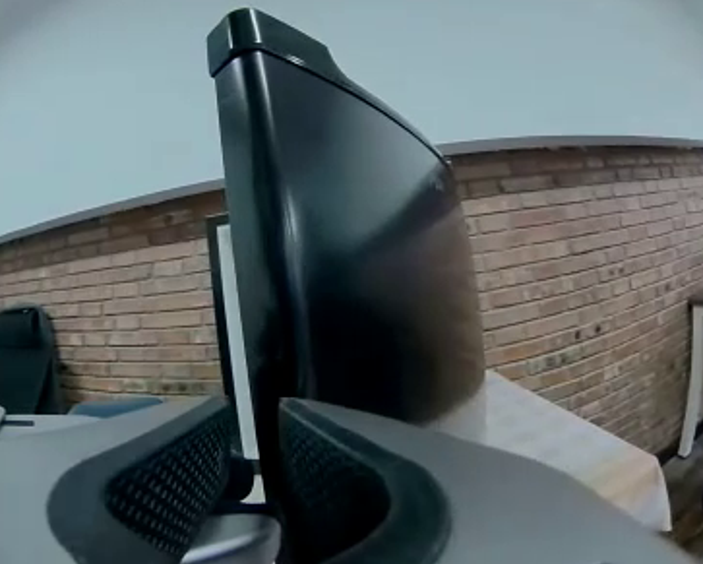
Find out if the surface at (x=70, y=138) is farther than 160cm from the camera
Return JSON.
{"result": false}
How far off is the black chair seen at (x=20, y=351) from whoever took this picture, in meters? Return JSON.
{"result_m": 0.657}
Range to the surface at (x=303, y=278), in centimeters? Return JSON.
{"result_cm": 11.7}
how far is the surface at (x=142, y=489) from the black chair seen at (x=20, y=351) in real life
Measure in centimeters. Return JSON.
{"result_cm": 135.3}
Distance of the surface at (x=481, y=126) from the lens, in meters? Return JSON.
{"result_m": 0.841}
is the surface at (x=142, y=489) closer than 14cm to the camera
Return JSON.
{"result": true}
